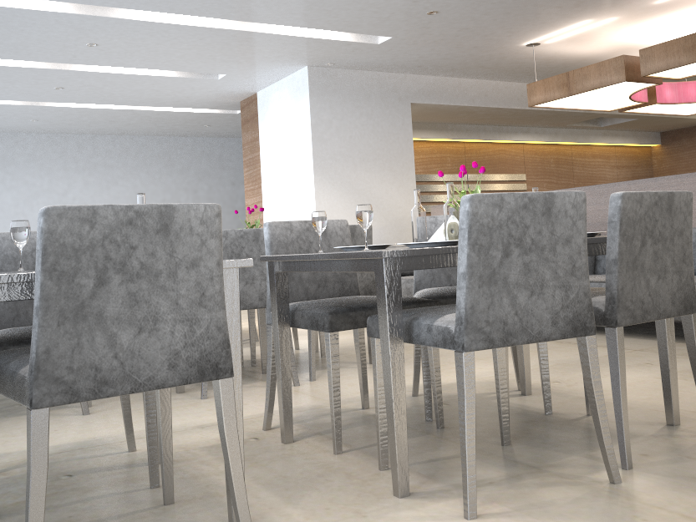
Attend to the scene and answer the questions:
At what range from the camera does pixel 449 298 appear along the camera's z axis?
273cm

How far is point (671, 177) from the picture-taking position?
5081 millimetres

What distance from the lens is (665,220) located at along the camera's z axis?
2.22 meters

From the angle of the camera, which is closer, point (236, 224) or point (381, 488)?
point (381, 488)

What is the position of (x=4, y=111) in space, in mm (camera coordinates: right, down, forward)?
(-4119, -1788, 8663)

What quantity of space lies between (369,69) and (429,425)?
564 centimetres

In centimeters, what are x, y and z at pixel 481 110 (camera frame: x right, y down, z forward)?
(160, -180, 877)

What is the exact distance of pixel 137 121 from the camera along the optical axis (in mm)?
9829

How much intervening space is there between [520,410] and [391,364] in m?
1.09

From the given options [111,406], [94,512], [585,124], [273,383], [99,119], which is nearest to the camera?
[94,512]

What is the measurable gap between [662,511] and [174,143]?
10373 millimetres

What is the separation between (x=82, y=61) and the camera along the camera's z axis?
666 cm

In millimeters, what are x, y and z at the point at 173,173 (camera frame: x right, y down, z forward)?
(-2691, -1350, 11261)

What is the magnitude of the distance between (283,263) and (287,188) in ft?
18.0

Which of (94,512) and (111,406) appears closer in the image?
(94,512)

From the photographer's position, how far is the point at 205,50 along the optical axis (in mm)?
6558

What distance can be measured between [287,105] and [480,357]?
4459 millimetres

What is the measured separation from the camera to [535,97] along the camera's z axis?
23.0 ft

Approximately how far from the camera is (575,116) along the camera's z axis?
9.64 m

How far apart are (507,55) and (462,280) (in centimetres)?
618

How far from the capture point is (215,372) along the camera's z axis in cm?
160

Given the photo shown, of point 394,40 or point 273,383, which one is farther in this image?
point 394,40

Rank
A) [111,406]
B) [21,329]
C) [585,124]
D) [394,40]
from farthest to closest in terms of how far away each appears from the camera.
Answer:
[585,124] → [394,40] → [111,406] → [21,329]
